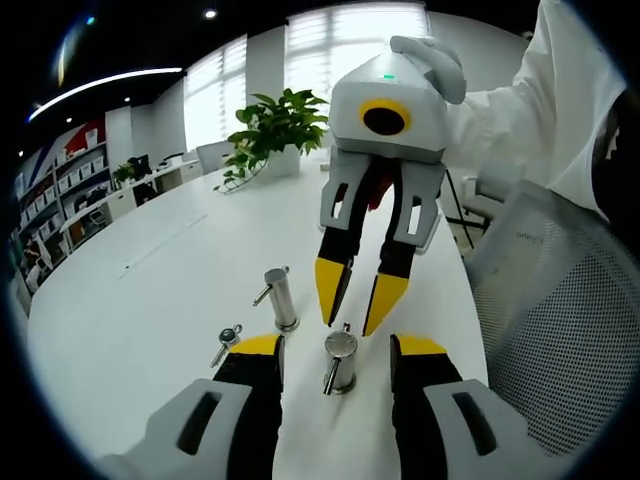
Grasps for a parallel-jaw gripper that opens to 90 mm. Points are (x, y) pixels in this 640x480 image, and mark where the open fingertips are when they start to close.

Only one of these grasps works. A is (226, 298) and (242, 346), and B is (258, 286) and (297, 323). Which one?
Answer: B

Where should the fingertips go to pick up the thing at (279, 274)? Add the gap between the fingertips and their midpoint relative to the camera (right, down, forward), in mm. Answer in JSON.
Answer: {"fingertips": [[249, 335], [300, 278]], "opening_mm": 82, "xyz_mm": [-52, 55, 183]}

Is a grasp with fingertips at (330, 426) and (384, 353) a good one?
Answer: No

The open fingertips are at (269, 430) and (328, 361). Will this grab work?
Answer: No

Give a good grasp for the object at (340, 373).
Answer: [[310, 357], [357, 388]]

